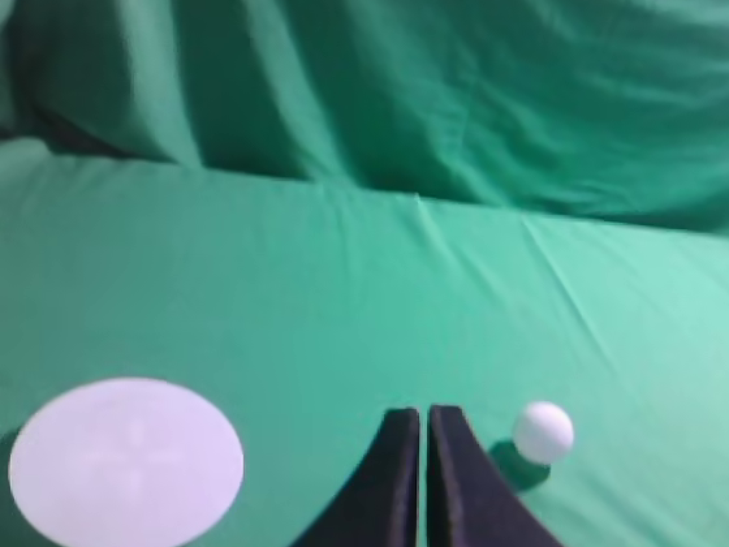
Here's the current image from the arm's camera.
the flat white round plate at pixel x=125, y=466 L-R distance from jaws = 16.1 centimetres to the left
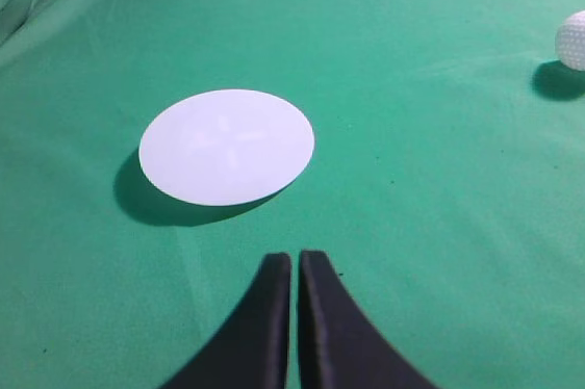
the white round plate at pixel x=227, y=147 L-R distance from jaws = 4.4 centimetres to the left
